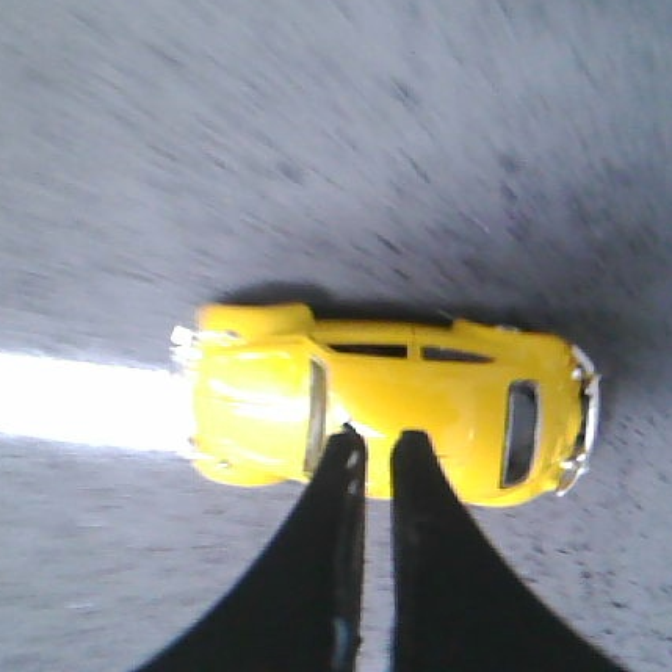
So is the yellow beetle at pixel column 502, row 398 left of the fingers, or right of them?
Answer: Right
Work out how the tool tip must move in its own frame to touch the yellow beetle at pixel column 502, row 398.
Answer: Right 3.3 centimetres, down 2.3 centimetres and forward 6.7 centimetres
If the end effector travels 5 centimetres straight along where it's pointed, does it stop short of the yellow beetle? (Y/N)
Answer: Y
